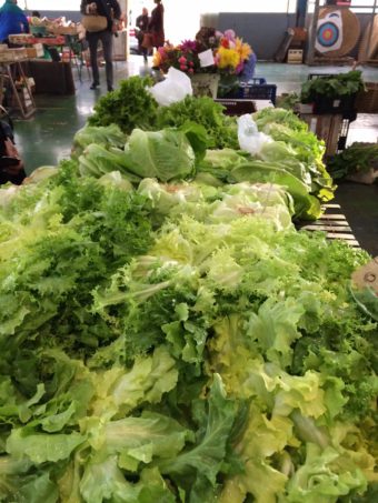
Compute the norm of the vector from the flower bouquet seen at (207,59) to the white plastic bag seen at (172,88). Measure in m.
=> 0.84 m
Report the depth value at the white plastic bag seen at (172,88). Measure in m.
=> 3.34 m
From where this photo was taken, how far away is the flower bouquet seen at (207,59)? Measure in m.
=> 4.09 m
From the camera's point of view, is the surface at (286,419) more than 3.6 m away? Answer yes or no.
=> No
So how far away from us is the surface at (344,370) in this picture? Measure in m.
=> 2.02 m
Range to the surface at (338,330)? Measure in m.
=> 2.08 m
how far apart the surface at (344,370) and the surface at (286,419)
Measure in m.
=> 0.22 m
